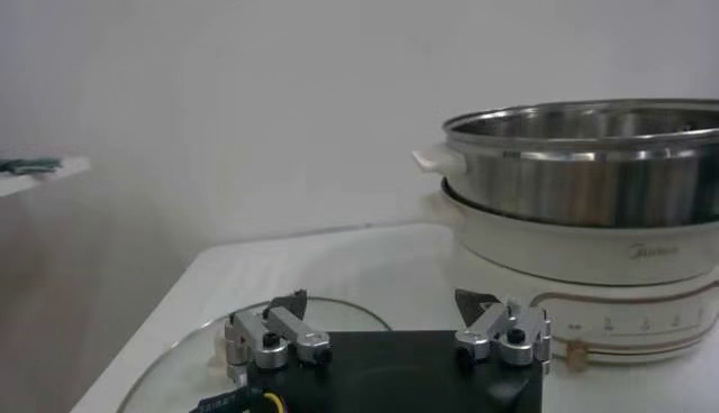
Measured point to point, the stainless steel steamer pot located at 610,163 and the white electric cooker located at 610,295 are 5 inches apart.
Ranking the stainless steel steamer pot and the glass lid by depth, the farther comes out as the glass lid.
